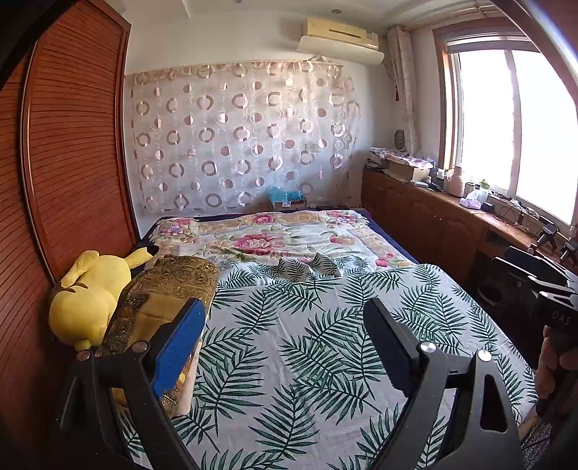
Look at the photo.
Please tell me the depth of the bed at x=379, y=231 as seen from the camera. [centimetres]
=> The bed at x=379, y=231 sits about 133.1 centimetres away.
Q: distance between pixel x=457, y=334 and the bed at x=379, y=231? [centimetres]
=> That's roughly 111.8 centimetres.
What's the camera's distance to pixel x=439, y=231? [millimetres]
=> I'd estimate 1286 millimetres.
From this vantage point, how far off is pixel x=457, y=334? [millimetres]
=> Looks like 282 millimetres.
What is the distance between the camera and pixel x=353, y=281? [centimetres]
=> Estimated at 44.3 centimetres.
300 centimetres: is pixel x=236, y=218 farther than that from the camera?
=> no
